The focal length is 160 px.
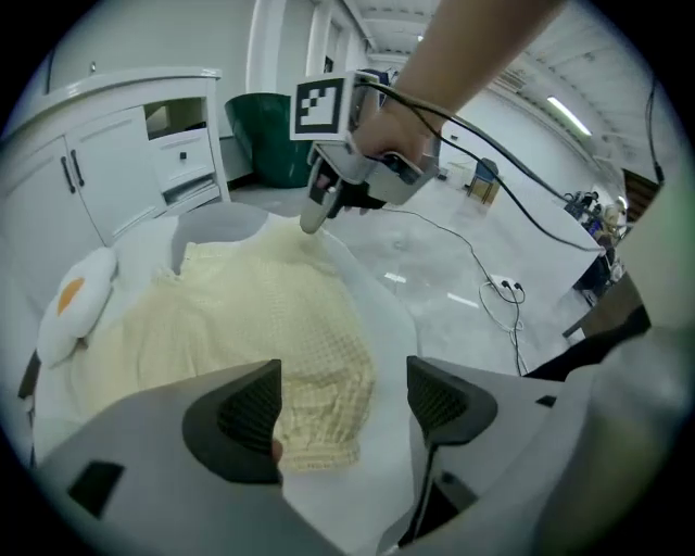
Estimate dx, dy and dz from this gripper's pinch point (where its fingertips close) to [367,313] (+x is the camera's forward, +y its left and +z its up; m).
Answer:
(0.101, -0.019, 0.011)

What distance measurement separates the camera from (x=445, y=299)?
588mm

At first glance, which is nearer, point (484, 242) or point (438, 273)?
point (438, 273)

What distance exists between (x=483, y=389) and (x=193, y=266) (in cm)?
40.1

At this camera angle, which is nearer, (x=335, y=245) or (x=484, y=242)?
(x=335, y=245)

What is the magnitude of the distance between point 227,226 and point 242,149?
117.2cm

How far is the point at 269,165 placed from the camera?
1030mm

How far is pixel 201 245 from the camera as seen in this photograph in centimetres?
28.2

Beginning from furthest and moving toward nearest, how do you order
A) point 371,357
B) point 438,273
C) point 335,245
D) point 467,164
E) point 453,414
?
point 467,164 → point 438,273 → point 335,245 → point 371,357 → point 453,414

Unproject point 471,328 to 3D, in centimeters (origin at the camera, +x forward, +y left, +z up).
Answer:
(50.7, -45.7, -17.4)

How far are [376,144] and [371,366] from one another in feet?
0.720

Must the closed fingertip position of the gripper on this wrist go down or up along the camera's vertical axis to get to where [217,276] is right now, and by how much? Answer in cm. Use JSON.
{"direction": "up", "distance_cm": 6.2}

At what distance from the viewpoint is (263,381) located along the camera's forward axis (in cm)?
6.1

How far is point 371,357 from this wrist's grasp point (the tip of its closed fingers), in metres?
0.077

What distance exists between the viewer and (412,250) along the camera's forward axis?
2.573ft

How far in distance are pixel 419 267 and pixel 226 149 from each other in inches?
60.88

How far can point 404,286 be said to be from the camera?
1.991 feet

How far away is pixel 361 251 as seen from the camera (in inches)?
28.31

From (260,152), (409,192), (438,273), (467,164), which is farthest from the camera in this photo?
(467,164)

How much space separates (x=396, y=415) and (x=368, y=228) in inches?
33.32

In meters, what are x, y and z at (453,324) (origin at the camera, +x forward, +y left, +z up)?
(0.513, -0.375, -0.152)

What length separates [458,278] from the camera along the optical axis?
688mm

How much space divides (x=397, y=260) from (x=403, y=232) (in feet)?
0.898

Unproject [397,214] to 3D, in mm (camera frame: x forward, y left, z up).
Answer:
(1076, -355, 468)

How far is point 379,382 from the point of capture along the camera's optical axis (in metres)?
0.162

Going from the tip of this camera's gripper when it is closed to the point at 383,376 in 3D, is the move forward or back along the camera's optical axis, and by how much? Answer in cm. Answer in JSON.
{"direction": "forward", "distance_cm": 5.7}

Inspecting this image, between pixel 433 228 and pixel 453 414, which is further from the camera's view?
pixel 433 228
